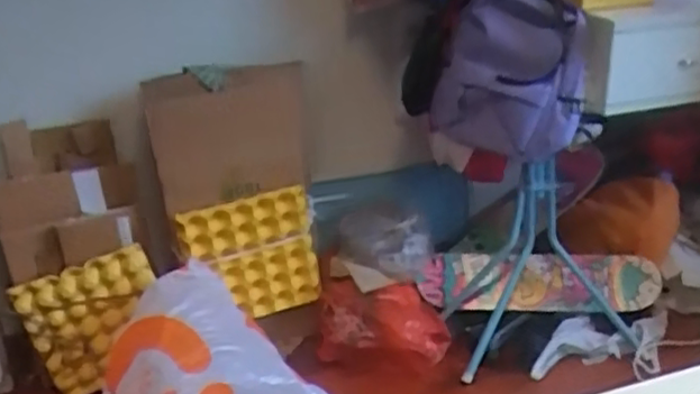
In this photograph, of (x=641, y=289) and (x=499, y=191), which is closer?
(x=641, y=289)

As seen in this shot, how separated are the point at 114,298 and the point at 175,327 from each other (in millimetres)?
213

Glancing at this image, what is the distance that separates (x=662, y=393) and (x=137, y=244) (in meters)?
1.19

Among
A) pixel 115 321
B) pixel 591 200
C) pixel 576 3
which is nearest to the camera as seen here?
pixel 576 3

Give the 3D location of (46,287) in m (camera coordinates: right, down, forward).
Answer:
(-0.656, 0.197, 1.639)

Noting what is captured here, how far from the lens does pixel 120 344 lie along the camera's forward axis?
5.316 ft

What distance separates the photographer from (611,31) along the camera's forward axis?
58.45 inches

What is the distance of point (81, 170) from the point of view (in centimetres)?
178.2

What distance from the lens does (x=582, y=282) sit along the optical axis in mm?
1782

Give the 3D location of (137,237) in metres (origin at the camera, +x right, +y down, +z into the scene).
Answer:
(-0.494, 0.094, 1.754)

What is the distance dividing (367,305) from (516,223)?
15.68 inches

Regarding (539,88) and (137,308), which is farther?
(137,308)

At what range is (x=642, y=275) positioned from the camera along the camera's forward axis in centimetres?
175.9

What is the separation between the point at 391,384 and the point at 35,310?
80.0 centimetres

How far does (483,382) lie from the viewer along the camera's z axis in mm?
1657

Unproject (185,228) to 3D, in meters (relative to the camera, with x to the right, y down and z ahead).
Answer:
(-0.364, 0.070, 1.670)

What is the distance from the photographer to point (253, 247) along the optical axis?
1.71 metres

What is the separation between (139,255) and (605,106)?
104.4cm

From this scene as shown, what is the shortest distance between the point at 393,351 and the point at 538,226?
0.46 metres

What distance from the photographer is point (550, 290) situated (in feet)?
5.89

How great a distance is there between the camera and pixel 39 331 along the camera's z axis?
65.31 inches

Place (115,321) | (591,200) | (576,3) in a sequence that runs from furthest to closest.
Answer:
(591,200) > (115,321) > (576,3)

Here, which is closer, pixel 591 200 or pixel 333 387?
pixel 333 387
